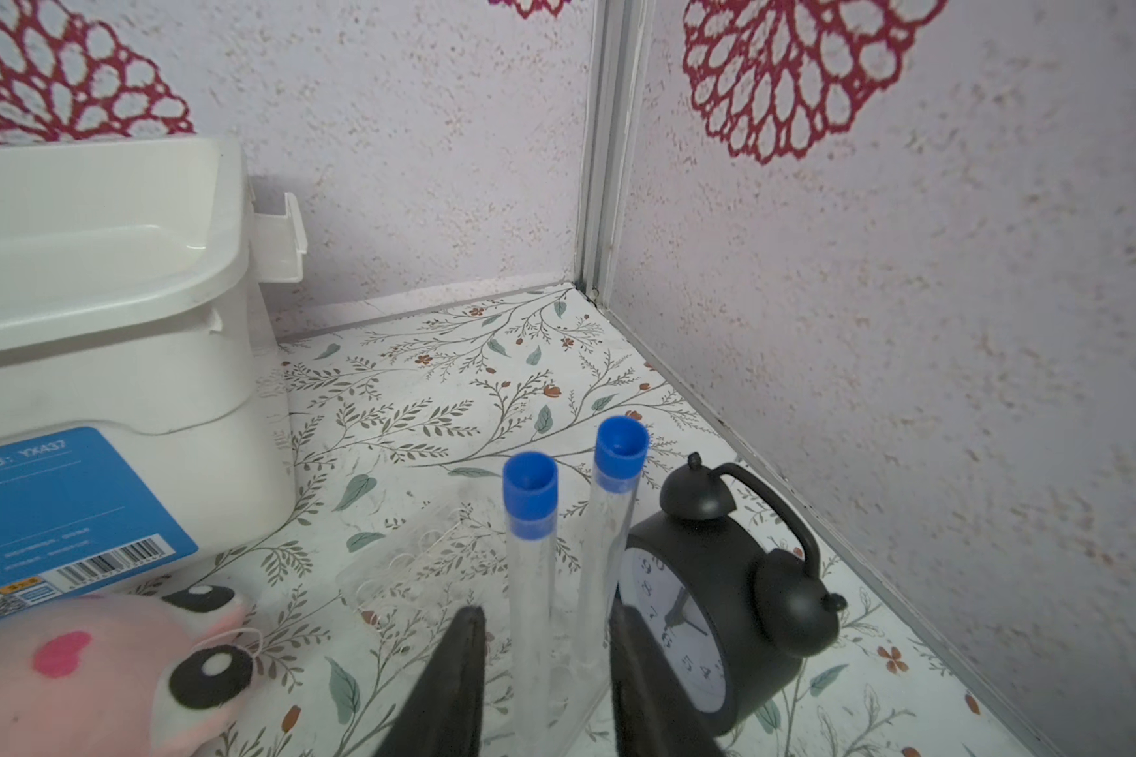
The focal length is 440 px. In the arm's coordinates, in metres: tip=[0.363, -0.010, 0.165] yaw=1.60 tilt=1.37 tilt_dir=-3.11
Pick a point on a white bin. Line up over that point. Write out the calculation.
White bin: pixel (102, 354)
Where the gripper would land: below the picture
Error right in the picture ≈ -0.168 m
Error up in the picture ≈ 0.095 m
Picture right, in the arm's axes = (cos(yaw), sin(yaw)) = (cos(1.60), sin(1.60)) = (-0.029, 1.000)
Picture up, in the arm's axes = (-sin(yaw), cos(yaw)) = (-1.000, -0.029)
Move = error right · picture right + error up · picture up = -0.168 · (-0.029, 1.000) + 0.095 · (-1.000, -0.029) = (-0.090, -0.171) m
Goal = tip + move = (0.363, -0.010) + (-0.090, -0.171) = (0.273, -0.181) m
Length of the move = √((-0.090)² + (-0.171)²) = 0.193 m
Lined up already (within 0.02 m)? 0.193 ≥ 0.02, so no
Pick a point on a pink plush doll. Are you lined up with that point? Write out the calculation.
Pink plush doll: pixel (89, 689)
Where the gripper would land: below the picture
Error right in the picture ≈ -0.158 m
Error up in the picture ≈ 0.016 m
Picture right, in the arm's axes = (cos(yaw), sin(yaw)) = (cos(1.60), sin(1.60)) = (-0.029, 1.000)
Picture up, in the arm's axes = (-sin(yaw), cos(yaw)) = (-1.000, -0.029)
Move = error right · picture right + error up · picture up = -0.158 · (-0.029, 1.000) + 0.016 · (-1.000, -0.029) = (-0.011, -0.158) m
Goal = tip + move = (0.363, -0.010) + (-0.011, -0.158) = (0.352, -0.168) m
Length of the move = √((-0.011)² + (-0.158)²) = 0.158 m
Lined up (within 0.02 m)? 0.158 ≥ 0.02, so no
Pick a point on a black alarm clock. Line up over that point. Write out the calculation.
Black alarm clock: pixel (737, 607)
Where the gripper would land: below the picture
Error right in the picture ≈ 0.077 m
Error up in the picture ≈ 0.041 m
Picture right, in the arm's axes = (cos(yaw), sin(yaw)) = (cos(1.60), sin(1.60)) = (-0.029, 1.000)
Picture up, in the arm's axes = (-sin(yaw), cos(yaw)) = (-1.000, -0.029)
Move = error right · picture right + error up · picture up = 0.077 · (-0.029, 1.000) + 0.041 · (-1.000, -0.029) = (-0.043, 0.076) m
Goal = tip + move = (0.363, -0.010) + (-0.043, 0.076) = (0.320, 0.066) m
Length of the move = √((-0.043)² + 0.076²) = 0.087 m
Lined up already (within 0.02 m)? 0.087 ≥ 0.02, so no
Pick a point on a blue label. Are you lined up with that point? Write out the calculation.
Blue label: pixel (46, 520)
Where the gripper would land: below the picture
Error right in the picture ≈ -0.227 m
Error up in the picture ≈ 0.079 m
Picture right, in the arm's axes = (cos(yaw), sin(yaw)) = (cos(1.60), sin(1.60)) = (-0.029, 1.000)
Picture up, in the arm's axes = (-sin(yaw), cos(yaw)) = (-1.000, -0.029)
Move = error right · picture right + error up · picture up = -0.227 · (-0.029, 1.000) + 0.079 · (-1.000, -0.029) = (-0.072, -0.229) m
Goal = tip + move = (0.363, -0.010) + (-0.072, -0.229) = (0.291, -0.239) m
Length of the move = √((-0.072)² + (-0.229)²) = 0.240 m
Lined up (within 0.02 m)? 0.240 ≥ 0.02, so no
